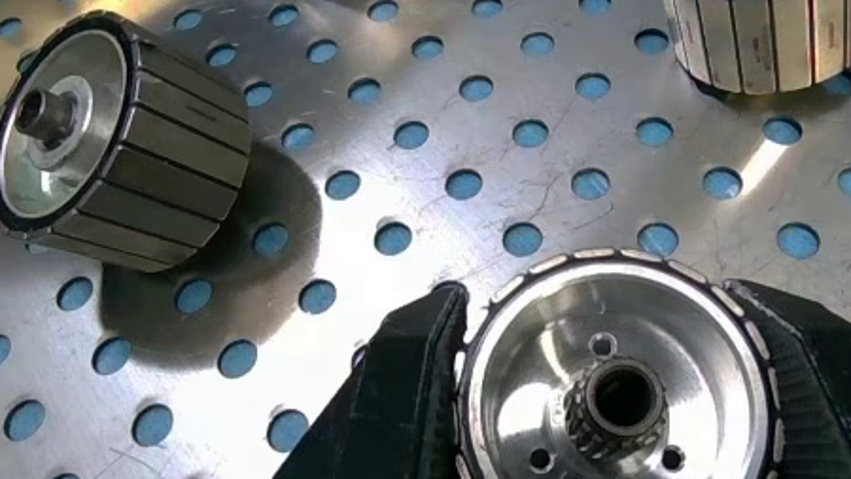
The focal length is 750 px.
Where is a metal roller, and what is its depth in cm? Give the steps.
Position in the image: (123, 144)
Opposite edges: (85, 255), (157, 39)
Apparent size = √((157 − 85)² + (255 − 39)²) = 228 px
Physical size ≈ 3.4 cm
Depth = focal length × physical size ÷ apparent size = 750 × 3.4 ÷ 228 = 11.2 cm
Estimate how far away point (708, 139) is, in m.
0.12
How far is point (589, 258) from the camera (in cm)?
9.2
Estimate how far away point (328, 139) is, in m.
0.14
